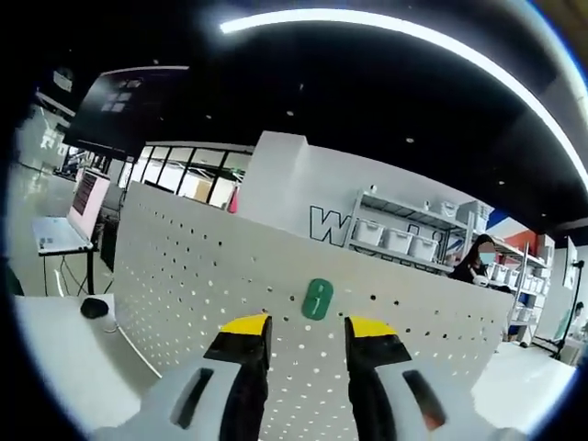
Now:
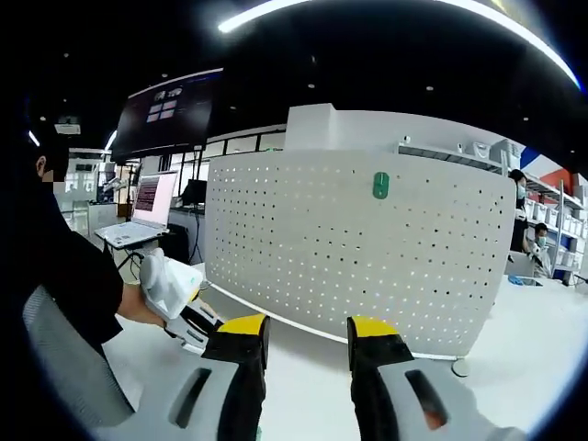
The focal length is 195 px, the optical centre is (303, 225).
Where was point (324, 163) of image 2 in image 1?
[240, 240]
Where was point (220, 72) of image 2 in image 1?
[184, 70]
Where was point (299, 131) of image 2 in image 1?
[265, 159]
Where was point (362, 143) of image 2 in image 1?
[326, 184]
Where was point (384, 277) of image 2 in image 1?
[302, 405]
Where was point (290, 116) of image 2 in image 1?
[261, 140]
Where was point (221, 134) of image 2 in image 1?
[191, 141]
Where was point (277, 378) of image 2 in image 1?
out of view
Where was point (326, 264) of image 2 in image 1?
hidden
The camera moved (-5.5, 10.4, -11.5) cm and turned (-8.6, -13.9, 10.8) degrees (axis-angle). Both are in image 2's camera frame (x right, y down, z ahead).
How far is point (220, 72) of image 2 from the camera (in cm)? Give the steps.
In image 1: (184, 70)
Lens distortion: too large to triangulate
Depth ≈ 52.2 cm
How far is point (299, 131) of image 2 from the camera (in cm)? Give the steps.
In image 1: (265, 159)
Lens distortion: too large to triangulate
Depth ≈ 284.1 cm
